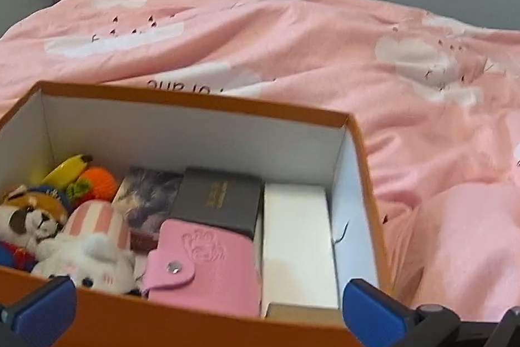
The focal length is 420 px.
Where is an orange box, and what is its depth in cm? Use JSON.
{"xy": [127, 340], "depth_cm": 22.1}
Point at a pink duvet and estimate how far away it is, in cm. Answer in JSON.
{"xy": [429, 84], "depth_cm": 57.7}
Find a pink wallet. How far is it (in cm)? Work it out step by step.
Location: (201, 267)
Edges: (147, 257), (258, 278)
Apparent span = √((258 − 147)² + (278 − 257)²) = 113 px
Real span ≈ 7.8 cm
Distance = focal length × real span ÷ apparent span = 420 × 7.8 ÷ 113 = 29.0 cm
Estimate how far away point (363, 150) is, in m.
0.298
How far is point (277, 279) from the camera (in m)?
0.307
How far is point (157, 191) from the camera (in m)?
0.383
